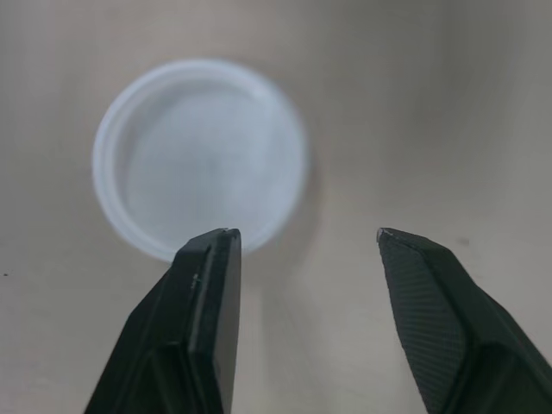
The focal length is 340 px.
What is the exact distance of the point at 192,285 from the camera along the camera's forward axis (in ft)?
0.214

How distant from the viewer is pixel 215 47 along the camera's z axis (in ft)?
0.365

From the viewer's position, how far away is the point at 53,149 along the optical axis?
0.106 meters

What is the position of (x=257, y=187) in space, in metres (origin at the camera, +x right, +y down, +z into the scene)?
(-0.007, -0.007, 0.117)

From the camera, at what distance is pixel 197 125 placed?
112mm

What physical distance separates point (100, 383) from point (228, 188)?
2.78 inches

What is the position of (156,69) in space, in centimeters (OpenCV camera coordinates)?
(-4.0, -4.5, 10.9)

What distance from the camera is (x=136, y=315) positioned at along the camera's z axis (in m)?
0.063

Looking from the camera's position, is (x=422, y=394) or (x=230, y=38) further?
(x=230, y=38)

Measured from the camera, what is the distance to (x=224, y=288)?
0.069m

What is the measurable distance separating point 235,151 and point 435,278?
2.91 inches

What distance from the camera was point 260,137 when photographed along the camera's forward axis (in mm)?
115

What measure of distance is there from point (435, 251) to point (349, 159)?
4.9 cm

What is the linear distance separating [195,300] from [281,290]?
0.182 ft

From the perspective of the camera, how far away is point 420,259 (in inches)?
2.95

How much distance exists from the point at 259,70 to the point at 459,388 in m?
0.102

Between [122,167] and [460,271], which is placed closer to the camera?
[460,271]

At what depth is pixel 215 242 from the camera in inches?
3.12

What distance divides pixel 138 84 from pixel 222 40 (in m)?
0.031

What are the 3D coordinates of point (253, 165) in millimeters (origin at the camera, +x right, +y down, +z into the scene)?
(-8, -15, 116)

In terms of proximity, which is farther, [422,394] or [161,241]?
[161,241]
